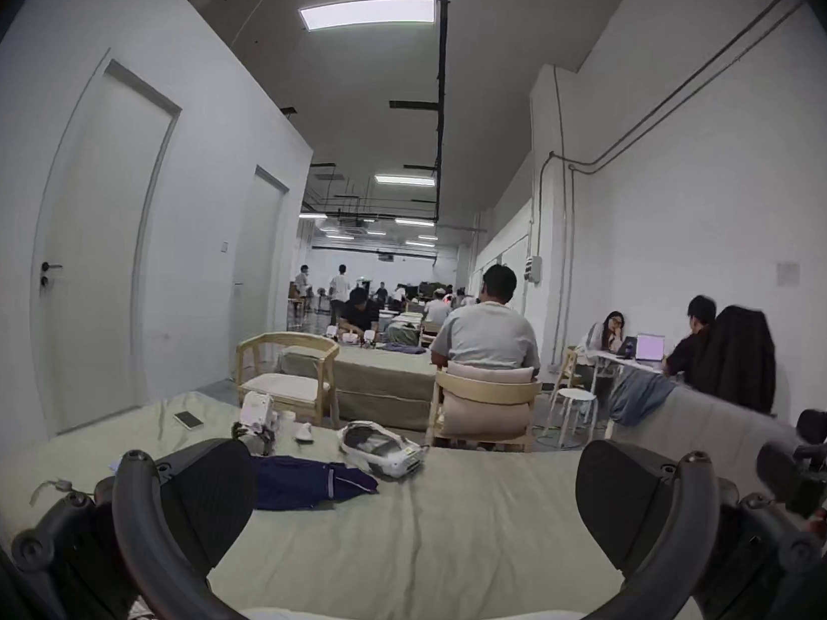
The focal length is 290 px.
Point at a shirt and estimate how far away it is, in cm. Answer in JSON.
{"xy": [484, 335], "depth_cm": 133.8}
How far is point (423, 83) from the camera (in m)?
4.511
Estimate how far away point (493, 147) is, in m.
6.525
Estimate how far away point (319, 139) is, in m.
6.755
